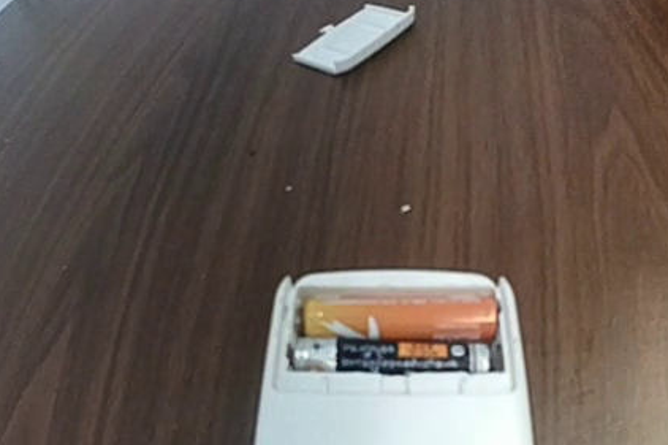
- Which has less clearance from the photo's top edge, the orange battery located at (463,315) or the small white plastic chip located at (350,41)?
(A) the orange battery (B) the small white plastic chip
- (B)
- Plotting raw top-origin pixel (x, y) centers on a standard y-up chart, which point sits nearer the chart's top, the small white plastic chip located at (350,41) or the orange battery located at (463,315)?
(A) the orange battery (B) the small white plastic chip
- (A)
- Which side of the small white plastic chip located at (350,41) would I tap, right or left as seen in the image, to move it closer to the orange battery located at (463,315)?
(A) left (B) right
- (A)
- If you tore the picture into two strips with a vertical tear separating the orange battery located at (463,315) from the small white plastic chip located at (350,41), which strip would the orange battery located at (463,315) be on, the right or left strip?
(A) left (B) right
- (B)
